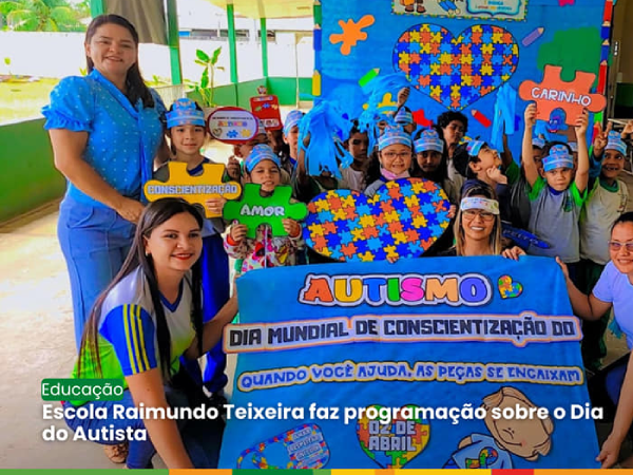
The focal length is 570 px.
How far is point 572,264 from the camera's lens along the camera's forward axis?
2517 mm

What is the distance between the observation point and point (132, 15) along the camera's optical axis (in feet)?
21.6

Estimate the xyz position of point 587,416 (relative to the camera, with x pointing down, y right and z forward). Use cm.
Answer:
(58, 88, 184)

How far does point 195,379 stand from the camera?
81.1 inches

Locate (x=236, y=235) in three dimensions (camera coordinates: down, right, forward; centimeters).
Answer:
(-1, -29, 207)

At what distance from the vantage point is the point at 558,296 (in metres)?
2.00

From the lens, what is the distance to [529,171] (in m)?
2.51

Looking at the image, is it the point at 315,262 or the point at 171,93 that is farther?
the point at 171,93

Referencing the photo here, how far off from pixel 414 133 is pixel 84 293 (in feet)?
7.34

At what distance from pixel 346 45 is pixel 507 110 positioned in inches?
49.0

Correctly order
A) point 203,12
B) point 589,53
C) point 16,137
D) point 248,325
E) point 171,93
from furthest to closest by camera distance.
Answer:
1. point 203,12
2. point 171,93
3. point 16,137
4. point 589,53
5. point 248,325

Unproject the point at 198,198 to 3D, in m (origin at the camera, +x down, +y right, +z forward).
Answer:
(-0.14, -0.42, 2.00)

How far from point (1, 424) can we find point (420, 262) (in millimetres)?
1814

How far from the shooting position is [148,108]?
215cm

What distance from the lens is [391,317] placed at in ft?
6.44

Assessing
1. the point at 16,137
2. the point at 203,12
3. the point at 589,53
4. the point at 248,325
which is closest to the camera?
the point at 248,325

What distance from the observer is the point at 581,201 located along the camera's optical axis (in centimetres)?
244

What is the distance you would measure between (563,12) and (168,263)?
11.6 ft

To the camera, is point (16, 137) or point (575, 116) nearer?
point (575, 116)

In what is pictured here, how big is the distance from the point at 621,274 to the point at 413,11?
2671 mm

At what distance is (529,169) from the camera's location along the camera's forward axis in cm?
251

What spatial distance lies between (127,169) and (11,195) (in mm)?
4360
